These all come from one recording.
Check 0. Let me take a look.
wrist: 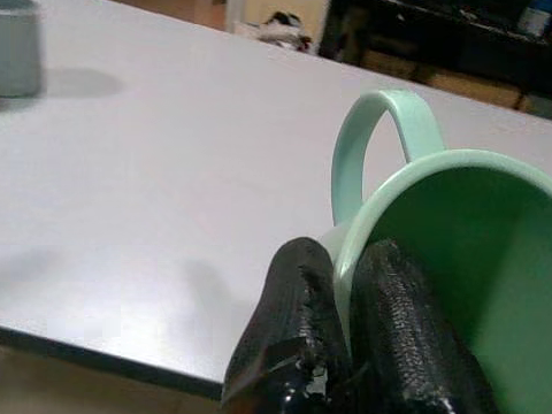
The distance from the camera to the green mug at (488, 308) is 13.0 centimeters.
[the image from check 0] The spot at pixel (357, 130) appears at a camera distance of 13.7 centimeters.
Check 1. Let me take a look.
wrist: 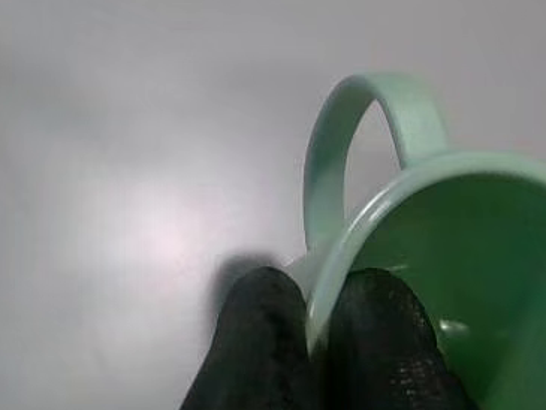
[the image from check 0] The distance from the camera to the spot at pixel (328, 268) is 8.3 centimeters.
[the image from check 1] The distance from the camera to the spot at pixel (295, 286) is 8.8 centimeters.
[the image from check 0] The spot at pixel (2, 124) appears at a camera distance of 40.6 centimeters.
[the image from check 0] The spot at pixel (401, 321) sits 6.5 centimeters from the camera.
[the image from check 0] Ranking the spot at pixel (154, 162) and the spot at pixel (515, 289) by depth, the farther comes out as the spot at pixel (154, 162).
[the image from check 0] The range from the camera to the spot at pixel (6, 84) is 43.9 centimeters.
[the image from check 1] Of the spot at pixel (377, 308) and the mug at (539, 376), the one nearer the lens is the spot at pixel (377, 308).
